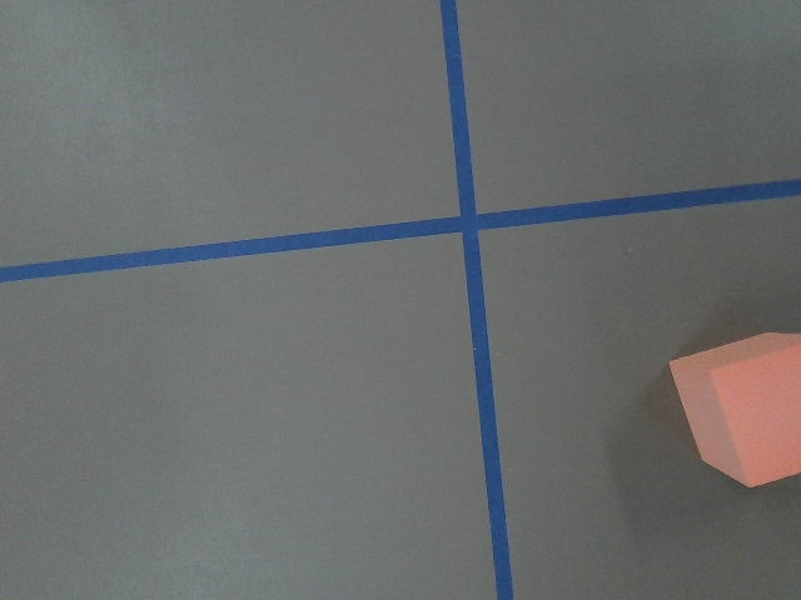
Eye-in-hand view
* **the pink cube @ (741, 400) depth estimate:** 28.2 centimeters
